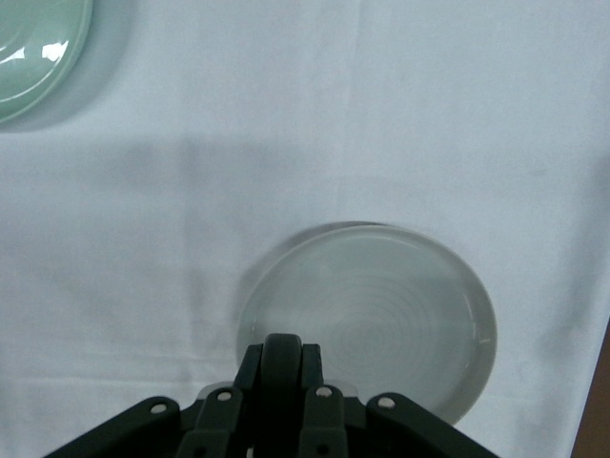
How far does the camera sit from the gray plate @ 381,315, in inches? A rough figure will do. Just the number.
11
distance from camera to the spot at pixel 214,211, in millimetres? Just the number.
255
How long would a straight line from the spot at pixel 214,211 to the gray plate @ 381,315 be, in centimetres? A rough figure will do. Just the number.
14
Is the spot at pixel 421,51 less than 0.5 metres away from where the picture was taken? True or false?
True.
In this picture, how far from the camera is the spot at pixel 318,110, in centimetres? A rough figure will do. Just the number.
24
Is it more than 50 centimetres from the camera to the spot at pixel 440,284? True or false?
False.
